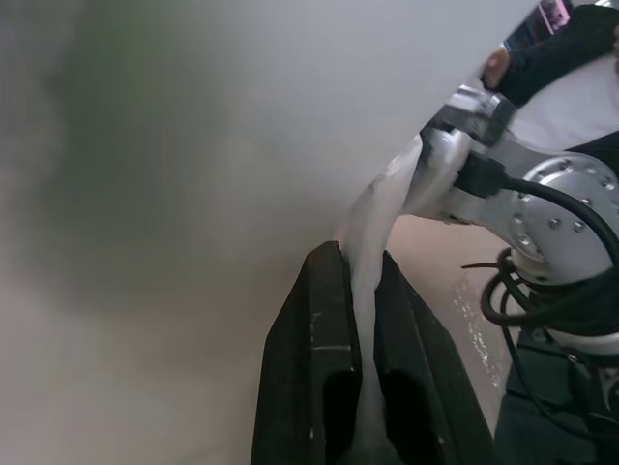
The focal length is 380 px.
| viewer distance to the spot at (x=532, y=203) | 17.7 centimeters |
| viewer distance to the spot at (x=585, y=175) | 17.5 centimeters |
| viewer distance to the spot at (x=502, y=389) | 29.2 centimeters |
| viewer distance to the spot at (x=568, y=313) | 20.0 centimeters |
